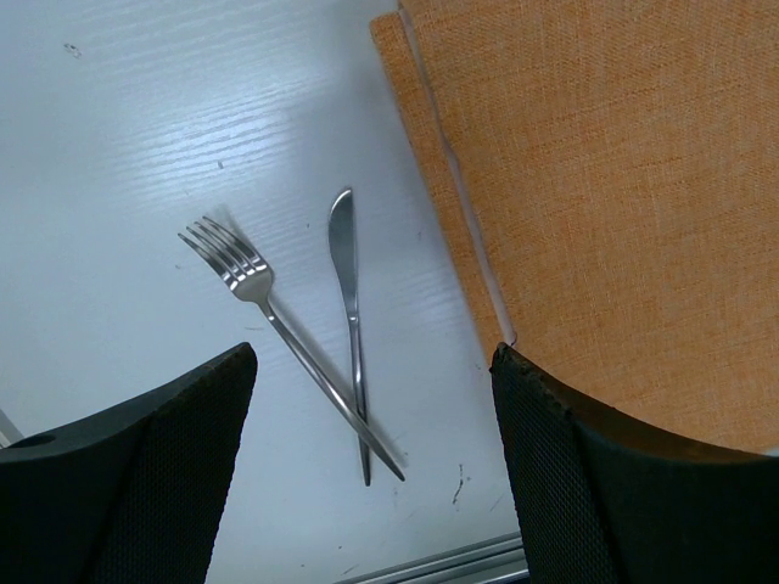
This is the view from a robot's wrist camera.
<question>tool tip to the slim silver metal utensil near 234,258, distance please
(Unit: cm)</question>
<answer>Approximately 15.3 cm</answer>
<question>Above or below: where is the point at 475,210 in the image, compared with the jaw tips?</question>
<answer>Above</answer>
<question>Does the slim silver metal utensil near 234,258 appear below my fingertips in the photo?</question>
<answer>No</answer>
